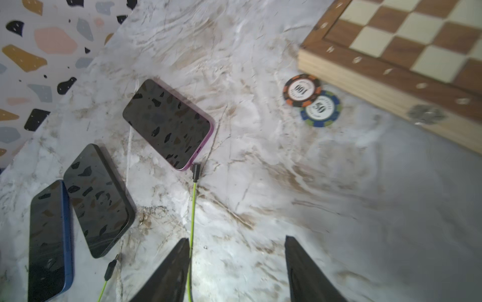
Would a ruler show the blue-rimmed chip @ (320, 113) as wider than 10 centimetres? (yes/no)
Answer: No.
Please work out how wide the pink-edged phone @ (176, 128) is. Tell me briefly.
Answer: About 6.9 centimetres across.
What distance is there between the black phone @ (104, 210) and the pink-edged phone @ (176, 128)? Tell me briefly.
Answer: 13.8 centimetres or so.
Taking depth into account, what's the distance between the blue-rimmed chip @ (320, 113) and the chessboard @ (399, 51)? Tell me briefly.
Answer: Straight line: 7.5 centimetres.
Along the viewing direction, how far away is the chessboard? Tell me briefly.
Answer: It's roughly 14.5 centimetres from the lens.
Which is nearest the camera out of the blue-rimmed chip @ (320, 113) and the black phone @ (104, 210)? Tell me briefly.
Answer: The blue-rimmed chip is closest.
